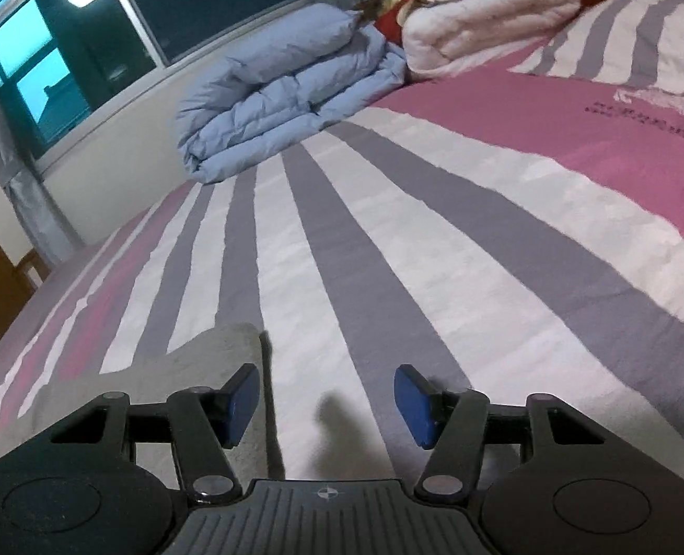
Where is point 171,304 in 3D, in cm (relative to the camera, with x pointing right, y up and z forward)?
(-18.9, -2.9, 40.4)

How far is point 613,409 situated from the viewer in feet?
0.411

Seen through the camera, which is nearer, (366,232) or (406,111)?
(366,232)

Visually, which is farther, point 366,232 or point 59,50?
point 59,50

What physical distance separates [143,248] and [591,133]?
755 millimetres

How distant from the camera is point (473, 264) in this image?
24.0 centimetres

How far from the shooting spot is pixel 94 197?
61.14 inches

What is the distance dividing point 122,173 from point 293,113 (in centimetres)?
117.5

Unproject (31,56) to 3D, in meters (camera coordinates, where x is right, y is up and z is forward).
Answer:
(-1.500, 1.091, 1.210)

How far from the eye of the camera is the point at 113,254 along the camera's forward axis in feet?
2.797

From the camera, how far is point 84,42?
1.282m

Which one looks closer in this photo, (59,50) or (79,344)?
(79,344)

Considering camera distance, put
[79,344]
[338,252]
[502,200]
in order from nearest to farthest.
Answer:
1. [502,200]
2. [338,252]
3. [79,344]

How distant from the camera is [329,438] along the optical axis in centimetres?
18.1

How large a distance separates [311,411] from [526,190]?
0.229 metres

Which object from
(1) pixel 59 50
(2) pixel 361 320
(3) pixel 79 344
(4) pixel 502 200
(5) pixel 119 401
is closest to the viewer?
(5) pixel 119 401

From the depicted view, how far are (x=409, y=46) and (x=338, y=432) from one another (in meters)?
0.835

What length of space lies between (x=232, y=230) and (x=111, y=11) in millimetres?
1670

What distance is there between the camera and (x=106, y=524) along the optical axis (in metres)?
0.041

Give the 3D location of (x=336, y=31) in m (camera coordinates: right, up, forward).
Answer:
(-0.009, 0.531, 0.721)

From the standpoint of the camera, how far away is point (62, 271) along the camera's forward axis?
1.142 meters

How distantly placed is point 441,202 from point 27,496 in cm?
32.7

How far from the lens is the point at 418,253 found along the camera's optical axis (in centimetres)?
27.6
